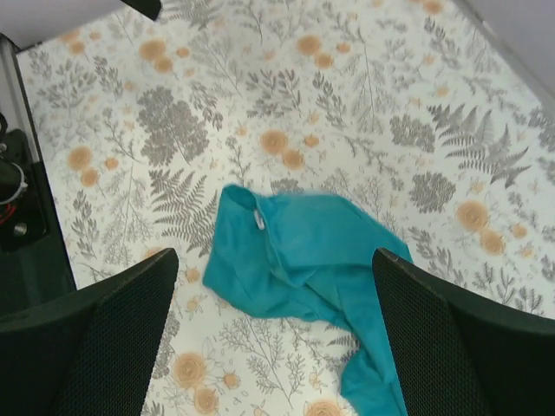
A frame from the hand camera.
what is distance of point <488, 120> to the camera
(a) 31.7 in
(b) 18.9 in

(b) 18.9 in

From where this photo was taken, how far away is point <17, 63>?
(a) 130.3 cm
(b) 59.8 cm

(b) 59.8 cm

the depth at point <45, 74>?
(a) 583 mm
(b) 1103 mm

(a) 583 mm

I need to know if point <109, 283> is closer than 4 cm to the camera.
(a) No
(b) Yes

(a) No

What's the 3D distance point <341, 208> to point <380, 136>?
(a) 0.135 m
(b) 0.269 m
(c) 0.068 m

(a) 0.135 m

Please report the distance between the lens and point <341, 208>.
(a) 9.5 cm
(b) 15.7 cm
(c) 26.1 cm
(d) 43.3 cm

(d) 43.3 cm

